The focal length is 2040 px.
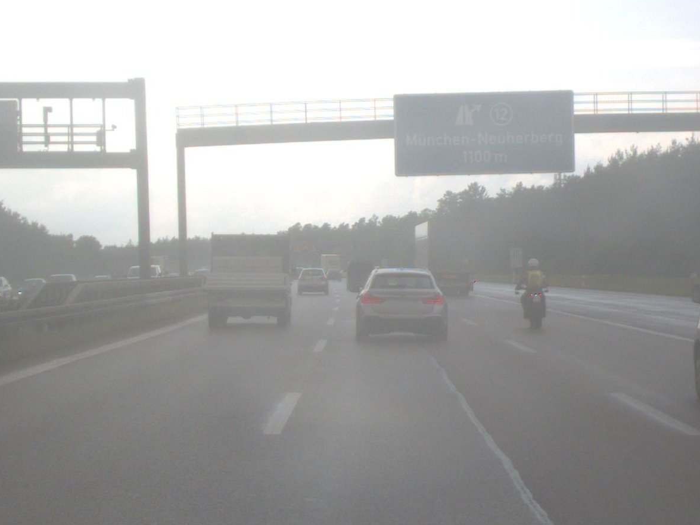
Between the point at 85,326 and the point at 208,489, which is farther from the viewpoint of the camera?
the point at 85,326

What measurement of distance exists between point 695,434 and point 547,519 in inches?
271

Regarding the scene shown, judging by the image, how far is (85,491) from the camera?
523 inches

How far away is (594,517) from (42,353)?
22.0 meters

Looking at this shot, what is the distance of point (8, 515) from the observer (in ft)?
39.5

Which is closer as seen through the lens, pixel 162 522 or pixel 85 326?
pixel 162 522

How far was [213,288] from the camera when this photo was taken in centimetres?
4875

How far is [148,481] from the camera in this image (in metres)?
14.2

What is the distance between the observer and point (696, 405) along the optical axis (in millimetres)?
18694

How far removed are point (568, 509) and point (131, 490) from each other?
2855 mm

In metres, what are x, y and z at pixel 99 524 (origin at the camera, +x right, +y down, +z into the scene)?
(-1.46, 1.51, 11.88)

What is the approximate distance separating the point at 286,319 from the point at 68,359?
678 inches

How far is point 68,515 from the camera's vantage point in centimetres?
1217

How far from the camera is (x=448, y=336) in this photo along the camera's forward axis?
39.1 meters

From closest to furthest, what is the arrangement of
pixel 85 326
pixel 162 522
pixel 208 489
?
pixel 162 522, pixel 208 489, pixel 85 326

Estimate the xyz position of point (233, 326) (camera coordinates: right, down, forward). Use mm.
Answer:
(-2780, 1526, 48961)

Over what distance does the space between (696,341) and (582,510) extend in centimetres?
656

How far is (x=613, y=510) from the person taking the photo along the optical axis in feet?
40.7

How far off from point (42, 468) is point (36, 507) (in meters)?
2.51

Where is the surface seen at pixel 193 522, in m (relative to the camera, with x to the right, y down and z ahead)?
(-0.90, 1.49, 11.78)

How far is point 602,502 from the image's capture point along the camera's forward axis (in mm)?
12901

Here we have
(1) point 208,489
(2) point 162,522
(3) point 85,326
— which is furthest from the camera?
(3) point 85,326
